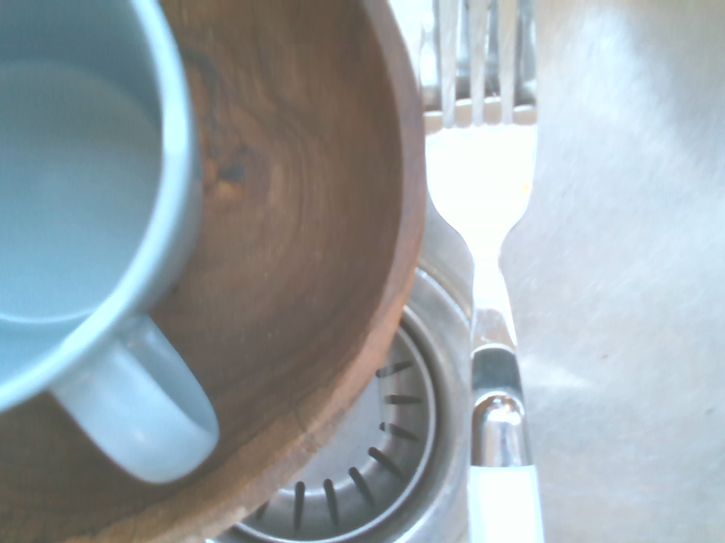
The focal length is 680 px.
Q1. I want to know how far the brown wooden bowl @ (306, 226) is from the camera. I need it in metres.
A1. Approximately 0.170 m.

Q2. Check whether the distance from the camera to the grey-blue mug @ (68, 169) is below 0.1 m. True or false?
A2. False.

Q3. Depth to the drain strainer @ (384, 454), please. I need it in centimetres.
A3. Approximately 19.7 cm.

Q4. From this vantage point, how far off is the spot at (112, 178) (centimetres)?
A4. Approximately 16.7 cm.

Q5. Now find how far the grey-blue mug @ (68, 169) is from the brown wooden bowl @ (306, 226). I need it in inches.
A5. Approximately 2.3 in.

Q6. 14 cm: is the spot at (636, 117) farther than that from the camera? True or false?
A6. True.

